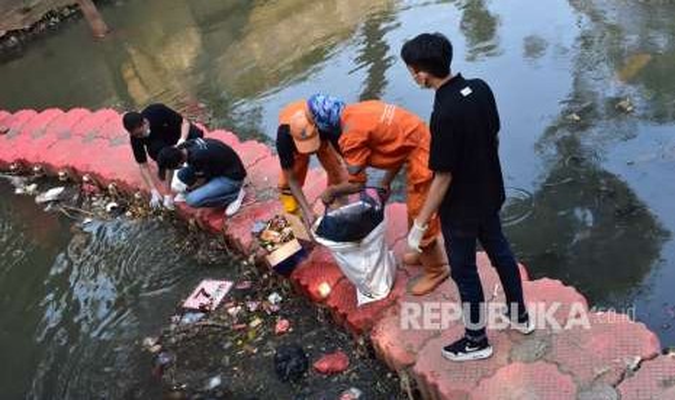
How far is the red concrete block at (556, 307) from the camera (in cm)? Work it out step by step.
Edge pixels: (526, 304), (587, 304)
Actual size: about 32.7 cm
Apparent size = 587 - 526 = 61 px
Focal length: about 670 px
Depth = focal length * actual size / apparent size = 670 * 32.7 / 61 = 359.2 cm
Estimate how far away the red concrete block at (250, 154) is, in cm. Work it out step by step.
Edge pixels: (243, 163), (270, 146)
Actual size: about 28.2 cm
Apparent size = sqrt((270 - 243)^2 + (163 - 146)^2) = 32 px
Depth = focal length * actual size / apparent size = 670 * 28.2 / 32 = 590.4 cm
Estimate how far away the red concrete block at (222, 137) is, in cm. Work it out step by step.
Edge pixels: (205, 130), (239, 144)
Actual size: about 36.2 cm
Apparent size = sqrt((239 - 205)^2 + (144 - 130)^2) = 37 px
Depth = focal length * actual size / apparent size = 670 * 36.2 / 37 = 655.5 cm
